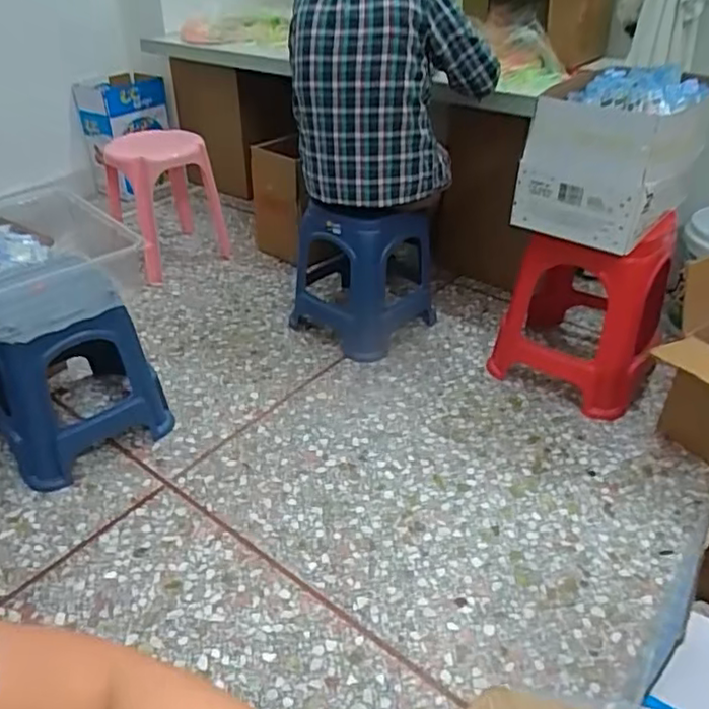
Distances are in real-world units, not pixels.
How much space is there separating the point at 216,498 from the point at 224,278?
1010 millimetres

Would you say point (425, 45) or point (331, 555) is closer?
point (331, 555)

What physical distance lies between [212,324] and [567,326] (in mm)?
1107

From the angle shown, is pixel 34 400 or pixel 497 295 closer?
pixel 34 400

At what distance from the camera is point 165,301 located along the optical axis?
2104 millimetres

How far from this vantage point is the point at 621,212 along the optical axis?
1340mm

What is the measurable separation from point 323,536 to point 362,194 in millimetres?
838

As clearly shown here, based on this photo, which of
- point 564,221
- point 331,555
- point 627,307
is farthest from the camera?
point 627,307

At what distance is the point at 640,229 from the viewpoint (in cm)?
140.2

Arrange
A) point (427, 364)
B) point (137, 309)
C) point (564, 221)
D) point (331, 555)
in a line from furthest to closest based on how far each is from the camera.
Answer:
point (137, 309) > point (427, 364) > point (564, 221) > point (331, 555)

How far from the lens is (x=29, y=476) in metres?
1.436

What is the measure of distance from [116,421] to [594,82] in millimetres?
1380

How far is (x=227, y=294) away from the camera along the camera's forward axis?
2110 mm

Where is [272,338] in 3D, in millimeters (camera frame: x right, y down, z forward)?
(-253, -49, 1924)

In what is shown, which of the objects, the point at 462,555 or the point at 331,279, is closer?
the point at 462,555

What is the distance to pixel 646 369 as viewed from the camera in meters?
1.671

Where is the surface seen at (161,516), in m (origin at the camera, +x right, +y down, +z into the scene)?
(-0.424, 0.357, 1.365)

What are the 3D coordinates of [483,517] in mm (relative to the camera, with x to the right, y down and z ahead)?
(277, 353, 1379)

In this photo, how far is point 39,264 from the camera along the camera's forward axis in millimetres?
1497

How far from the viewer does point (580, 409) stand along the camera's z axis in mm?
1676

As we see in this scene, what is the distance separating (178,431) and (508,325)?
3.066 ft

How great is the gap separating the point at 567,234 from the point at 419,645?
0.910m

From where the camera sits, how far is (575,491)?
4.743 ft
